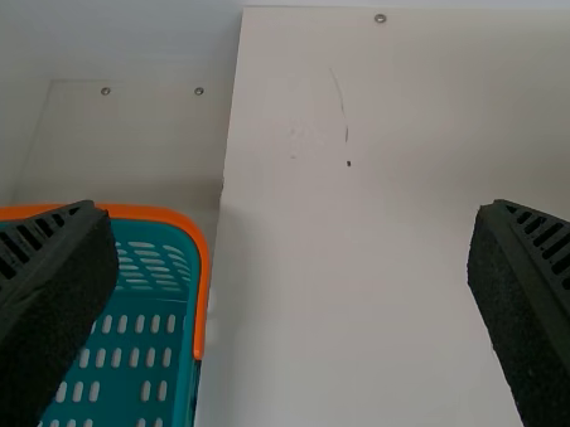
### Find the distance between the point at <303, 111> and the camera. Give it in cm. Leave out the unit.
53.0

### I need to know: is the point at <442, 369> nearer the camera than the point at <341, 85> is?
Yes.

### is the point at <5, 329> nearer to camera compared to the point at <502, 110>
Yes.

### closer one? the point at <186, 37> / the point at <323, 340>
point at <323, 340>

